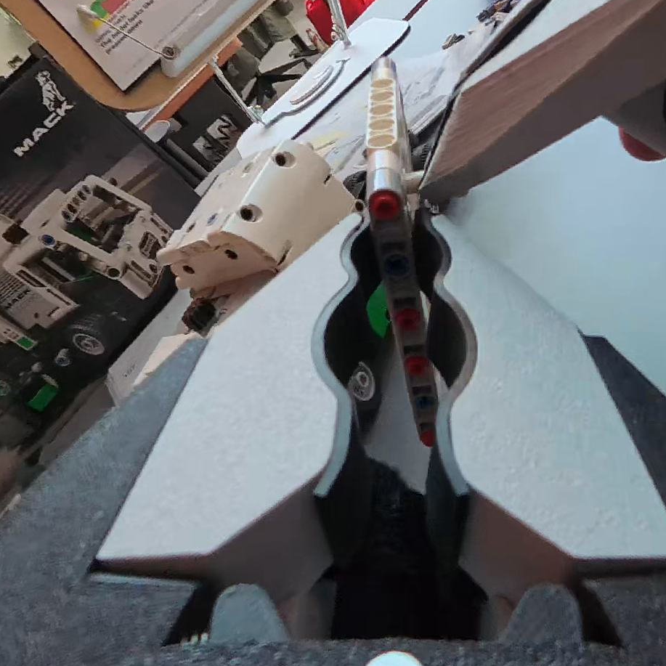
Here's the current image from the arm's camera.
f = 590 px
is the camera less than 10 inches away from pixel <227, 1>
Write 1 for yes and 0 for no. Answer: 0
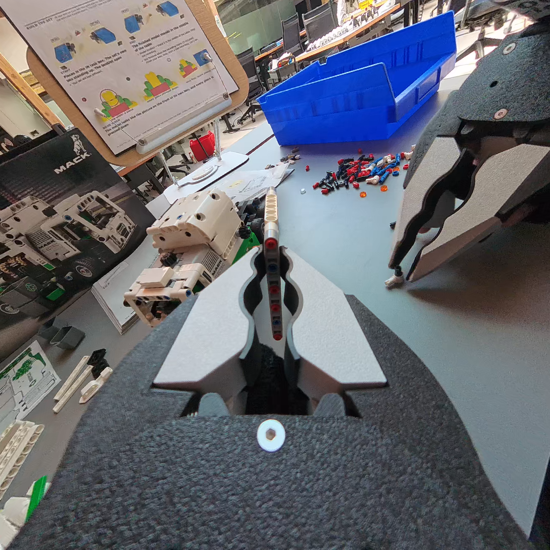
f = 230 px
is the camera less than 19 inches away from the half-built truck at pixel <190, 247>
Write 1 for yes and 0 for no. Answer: 1
